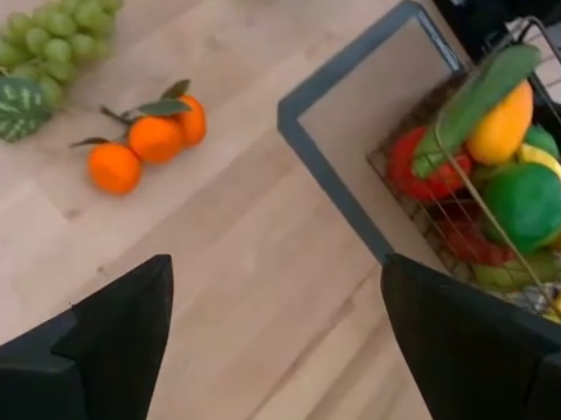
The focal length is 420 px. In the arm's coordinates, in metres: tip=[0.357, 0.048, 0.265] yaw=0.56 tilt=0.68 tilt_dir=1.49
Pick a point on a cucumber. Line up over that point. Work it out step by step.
Cucumber: at (507, 68)
Spot straight below the gripper: (114, 274)
Gap right in the image ≈ 0.320 m
Gap up in the image ≈ 0.184 m
Image right, in the arm's axes = (cos(yaw), sin(yaw)) = (cos(0.56), sin(0.56)) = (0.847, 0.531)
Image up, in the arm's axes = (-sin(yaw), cos(yaw)) = (-0.531, 0.847)
Move = gap right * image right + gap up * image up = 0.320 * (0.847, 0.531) + 0.184 * (-0.531, 0.847) = (0.173, 0.326) m
New position = tip + move = (0.357, 0.048) + (0.173, 0.326) = (0.530, 0.374) m
Distance to move = sqrt(0.173^2 + 0.326^2) = 0.369 m
Lined up to begin with (within 0.02 m)? 0.369 >= 0.02, so no
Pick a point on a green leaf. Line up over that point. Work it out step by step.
Green leaf: at (13, 113)
Spot straight below the gripper: (114, 274)
Gap right in the image ≈ -0.082 m
Gap up in the image ≈ 0.115 m
Image right, in the arm's axes = (cos(yaw), sin(yaw)) = (cos(0.56), sin(0.56)) = (0.847, 0.531)
Image up, in the arm's axes = (-sin(yaw), cos(yaw)) = (-0.531, 0.847)
Move = gap right * image right + gap up * image up = -0.082 * (0.847, 0.531) + 0.115 * (-0.531, 0.847) = (-0.131, 0.054) m
New position = tip + move = (0.357, 0.048) + (-0.131, 0.054) = (0.226, 0.102) m
Distance to move = sqrt((-0.131)^2 + 0.054^2) = 0.142 m
Lined up to begin with (within 0.02 m)? 0.142 >= 0.02, so no
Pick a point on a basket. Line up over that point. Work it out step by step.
Basket: at (449, 216)
Spot straight below the gripper: (114, 274)
Gap right in the image ≈ 0.335 m
Gap up in the image ≈ 0.059 m
Image right, in the arm's axes = (cos(yaw), sin(yaw)) = (cos(0.56), sin(0.56)) = (0.847, 0.531)
Image up, in the arm's axes = (-sin(yaw), cos(yaw)) = (-0.531, 0.847)
Move = gap right * image right + gap up * image up = 0.335 * (0.847, 0.531) + 0.059 * (-0.531, 0.847) = (0.252, 0.228) m
New position = tip + move = (0.357, 0.048) + (0.252, 0.228) = (0.609, 0.276) m
Distance to move = sqrt(0.252^2 + 0.228^2) = 0.340 m
Lined up to begin with (within 0.02 m)? 0.340 >= 0.02, so no
